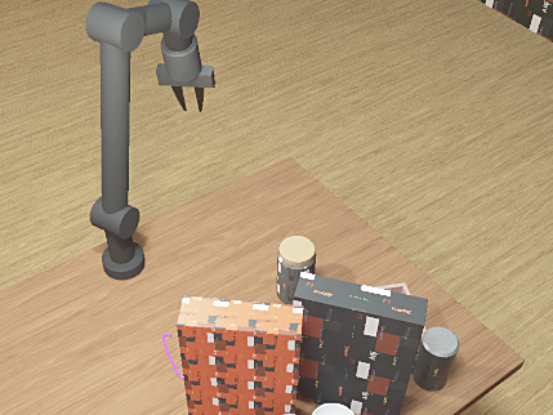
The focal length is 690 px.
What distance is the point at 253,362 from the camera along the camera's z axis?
1097mm

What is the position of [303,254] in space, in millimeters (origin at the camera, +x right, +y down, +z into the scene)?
(53, 94, 1369)

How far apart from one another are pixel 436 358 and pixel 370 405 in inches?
5.66

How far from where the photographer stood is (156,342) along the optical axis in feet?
4.537

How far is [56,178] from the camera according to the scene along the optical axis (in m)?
2.623

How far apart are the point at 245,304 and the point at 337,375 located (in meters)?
0.250

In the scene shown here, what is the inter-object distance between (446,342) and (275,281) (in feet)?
1.328

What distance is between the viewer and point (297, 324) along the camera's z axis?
1052mm

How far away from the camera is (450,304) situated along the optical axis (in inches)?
57.81

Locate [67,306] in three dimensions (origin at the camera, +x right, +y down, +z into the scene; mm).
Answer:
(-438, 208, 1442)

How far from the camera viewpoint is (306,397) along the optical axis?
1.287 m

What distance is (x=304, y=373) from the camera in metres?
1.233

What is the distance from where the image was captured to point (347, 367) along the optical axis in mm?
1188

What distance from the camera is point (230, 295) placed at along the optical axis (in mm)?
1472

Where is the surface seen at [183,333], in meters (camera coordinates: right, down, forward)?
(-0.142, 0.193, 1.058)
